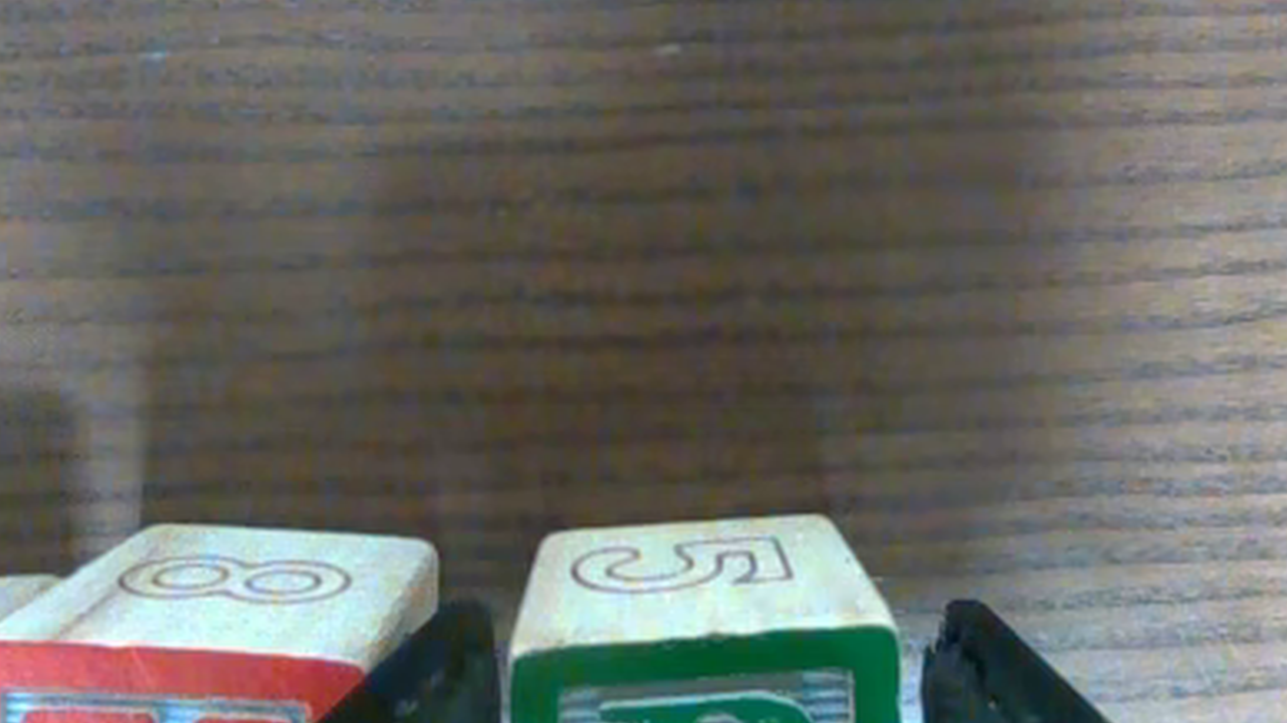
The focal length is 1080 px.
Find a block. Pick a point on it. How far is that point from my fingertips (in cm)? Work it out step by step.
Where the fingertips would meet: at (694, 663), depth ≈ 9.5 cm
Block: at (708, 658), depth ≈ 7.9 cm
Ahead = object depth − fingertip depth = 7.9 − 9.5 = -1.6 cm
Right of the fingertips ≈ 0.1 cm
Down from the fingertips ≈ -0.6 cm
Distance = √(ahead² + right² + down²) = √((-1.6)² + 0.1² + (-0.6)²) = 1.7 cm
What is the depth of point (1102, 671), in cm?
11.4
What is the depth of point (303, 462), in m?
0.107
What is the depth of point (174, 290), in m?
0.106
